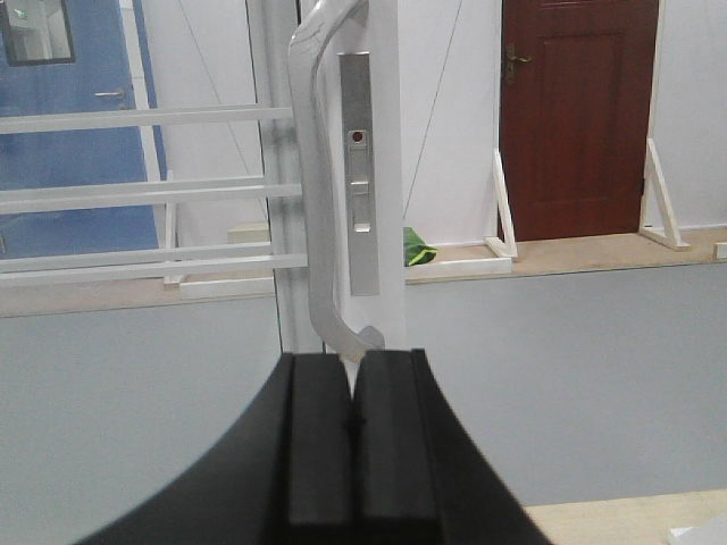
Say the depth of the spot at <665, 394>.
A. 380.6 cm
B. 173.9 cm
B
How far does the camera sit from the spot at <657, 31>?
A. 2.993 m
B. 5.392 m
A
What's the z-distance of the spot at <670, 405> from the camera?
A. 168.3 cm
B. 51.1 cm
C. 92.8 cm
A
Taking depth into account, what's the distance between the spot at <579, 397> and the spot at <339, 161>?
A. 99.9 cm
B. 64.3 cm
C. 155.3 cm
C
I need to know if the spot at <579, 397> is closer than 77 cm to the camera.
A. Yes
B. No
B
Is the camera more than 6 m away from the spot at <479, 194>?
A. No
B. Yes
A
